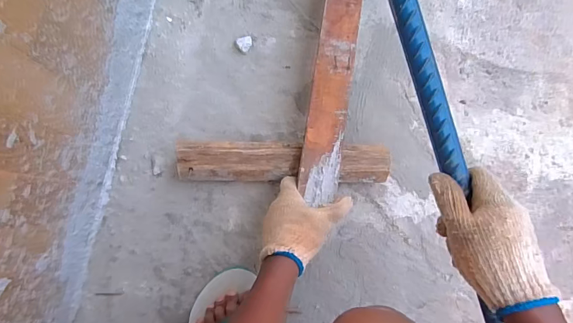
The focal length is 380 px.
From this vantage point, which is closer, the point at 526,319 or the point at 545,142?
the point at 526,319

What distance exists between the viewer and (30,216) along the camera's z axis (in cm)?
37.9

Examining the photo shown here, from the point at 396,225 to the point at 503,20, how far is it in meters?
0.430

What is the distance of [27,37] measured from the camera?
0.322 metres

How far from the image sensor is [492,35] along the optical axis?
2.287ft

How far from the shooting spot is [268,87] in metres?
0.653

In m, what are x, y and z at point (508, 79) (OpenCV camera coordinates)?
(0.404, -0.149, 0.688)

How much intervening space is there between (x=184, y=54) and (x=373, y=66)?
0.329 metres

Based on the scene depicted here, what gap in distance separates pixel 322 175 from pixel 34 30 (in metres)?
0.377

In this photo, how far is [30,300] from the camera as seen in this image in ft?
1.353

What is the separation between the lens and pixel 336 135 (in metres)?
0.563

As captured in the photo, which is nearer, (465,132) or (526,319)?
(526,319)

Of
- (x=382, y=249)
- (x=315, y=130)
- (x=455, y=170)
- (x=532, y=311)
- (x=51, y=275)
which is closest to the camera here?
(x=532, y=311)

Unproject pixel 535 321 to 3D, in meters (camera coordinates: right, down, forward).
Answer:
(0.204, 0.131, 0.309)

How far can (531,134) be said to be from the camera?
68.4cm

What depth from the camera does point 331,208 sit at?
0.525 m

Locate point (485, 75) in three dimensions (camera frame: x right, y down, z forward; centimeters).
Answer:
(36.1, -15.6, 68.7)

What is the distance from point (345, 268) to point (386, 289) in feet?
0.245

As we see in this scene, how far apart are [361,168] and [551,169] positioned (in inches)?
14.38

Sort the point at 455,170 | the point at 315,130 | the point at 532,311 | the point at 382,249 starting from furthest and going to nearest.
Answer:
the point at 382,249 → the point at 315,130 → the point at 455,170 → the point at 532,311

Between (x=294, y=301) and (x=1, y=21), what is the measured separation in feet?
1.719

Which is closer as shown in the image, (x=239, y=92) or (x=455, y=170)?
(x=455, y=170)

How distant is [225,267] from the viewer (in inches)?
23.94
